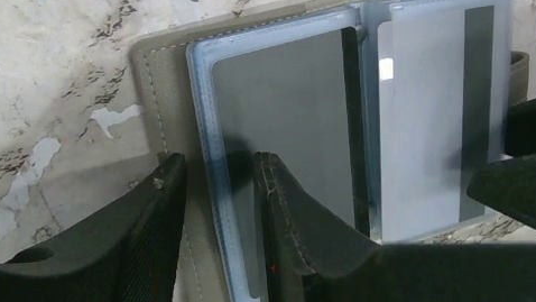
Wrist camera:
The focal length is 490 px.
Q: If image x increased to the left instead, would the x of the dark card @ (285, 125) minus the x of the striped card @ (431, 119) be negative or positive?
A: positive
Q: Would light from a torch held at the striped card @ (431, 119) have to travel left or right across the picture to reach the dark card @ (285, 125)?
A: left
